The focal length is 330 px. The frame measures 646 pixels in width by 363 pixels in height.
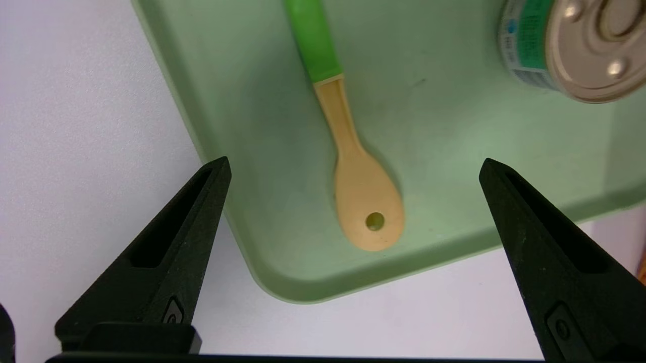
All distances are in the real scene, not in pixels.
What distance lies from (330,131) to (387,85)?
0.036 metres

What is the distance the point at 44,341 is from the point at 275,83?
0.669ft

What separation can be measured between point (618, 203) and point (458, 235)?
104 mm

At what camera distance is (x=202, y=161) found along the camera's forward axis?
0.159 metres

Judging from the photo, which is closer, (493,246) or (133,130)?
(133,130)

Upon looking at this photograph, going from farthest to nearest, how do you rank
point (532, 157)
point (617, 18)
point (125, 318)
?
point (532, 157), point (617, 18), point (125, 318)

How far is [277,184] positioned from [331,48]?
0.239ft

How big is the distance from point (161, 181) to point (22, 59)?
0.240 ft

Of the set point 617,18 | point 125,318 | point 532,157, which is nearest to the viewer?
point 125,318

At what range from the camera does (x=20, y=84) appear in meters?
0.140

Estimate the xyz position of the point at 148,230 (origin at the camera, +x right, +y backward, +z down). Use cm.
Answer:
(-4.5, -8.2, 1.2)

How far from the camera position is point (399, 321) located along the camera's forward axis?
0.751ft

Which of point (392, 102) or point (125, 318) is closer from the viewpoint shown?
point (125, 318)

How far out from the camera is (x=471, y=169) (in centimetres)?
18.7

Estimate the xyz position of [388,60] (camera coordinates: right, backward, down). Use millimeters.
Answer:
(30, -157, -59)

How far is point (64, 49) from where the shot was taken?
13.7 cm

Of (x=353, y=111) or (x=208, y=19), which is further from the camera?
(x=353, y=111)

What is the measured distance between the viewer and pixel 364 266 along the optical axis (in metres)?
0.203

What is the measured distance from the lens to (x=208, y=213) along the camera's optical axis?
0.099m

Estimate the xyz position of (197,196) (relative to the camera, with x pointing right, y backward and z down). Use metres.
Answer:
(-0.038, -0.098, 0.004)

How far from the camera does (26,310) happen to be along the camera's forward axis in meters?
0.182

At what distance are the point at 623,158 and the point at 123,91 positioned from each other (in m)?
0.280

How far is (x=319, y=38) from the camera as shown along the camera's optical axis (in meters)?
0.139
